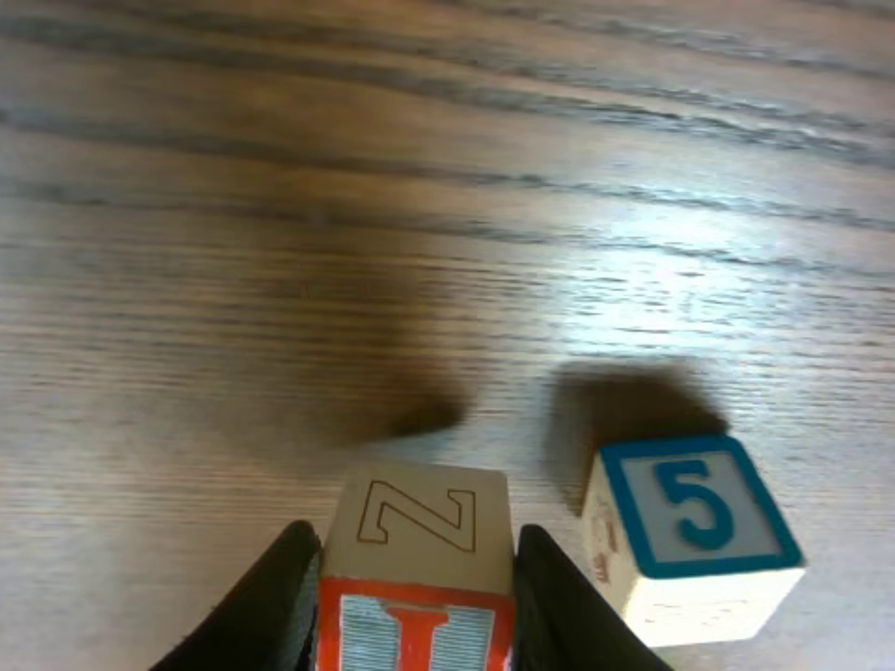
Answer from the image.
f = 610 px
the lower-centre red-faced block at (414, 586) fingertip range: 1.3 centimetres
